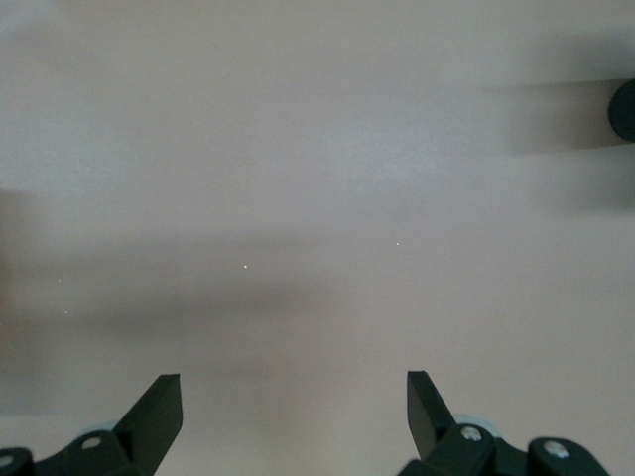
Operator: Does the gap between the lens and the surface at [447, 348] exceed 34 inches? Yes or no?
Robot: no
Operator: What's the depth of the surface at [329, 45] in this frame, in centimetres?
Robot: around 57.6 centimetres
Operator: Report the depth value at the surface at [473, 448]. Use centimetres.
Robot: around 9.9 centimetres
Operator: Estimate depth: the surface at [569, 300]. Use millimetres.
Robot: around 617 millimetres
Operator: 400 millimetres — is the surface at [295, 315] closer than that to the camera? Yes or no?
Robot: no
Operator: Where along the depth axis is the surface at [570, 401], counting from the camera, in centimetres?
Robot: around 63.9 centimetres
